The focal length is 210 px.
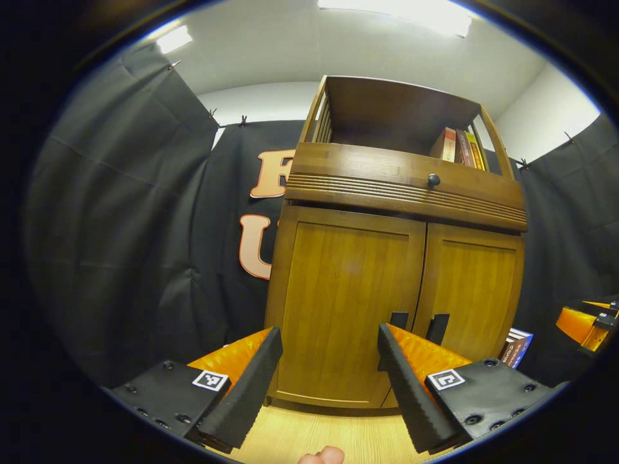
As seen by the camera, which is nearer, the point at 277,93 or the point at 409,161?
the point at 409,161

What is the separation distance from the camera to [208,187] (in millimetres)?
1203

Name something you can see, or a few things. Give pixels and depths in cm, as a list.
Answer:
- wooden shoe cabinet (394, 193): 35.2 cm
- round knob (433, 180): 33.1 cm

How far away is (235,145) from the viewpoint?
49.94 inches

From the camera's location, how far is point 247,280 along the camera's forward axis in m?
1.125

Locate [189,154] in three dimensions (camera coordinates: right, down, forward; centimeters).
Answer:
(-80.4, -57.5, 111.3)

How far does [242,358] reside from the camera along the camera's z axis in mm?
96

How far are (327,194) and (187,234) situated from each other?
1.082 m

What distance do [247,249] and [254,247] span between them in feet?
0.134

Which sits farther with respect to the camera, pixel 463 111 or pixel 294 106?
pixel 294 106

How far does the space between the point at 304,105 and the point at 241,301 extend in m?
1.653

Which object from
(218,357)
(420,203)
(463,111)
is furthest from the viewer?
(463,111)

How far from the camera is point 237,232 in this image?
1164 millimetres

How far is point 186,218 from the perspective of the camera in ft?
3.638

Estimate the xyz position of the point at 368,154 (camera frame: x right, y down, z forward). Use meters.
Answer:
(0.115, -0.176, 0.374)

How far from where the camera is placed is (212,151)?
126.0 cm

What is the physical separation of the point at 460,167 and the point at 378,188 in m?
0.196

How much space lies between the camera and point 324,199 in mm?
372
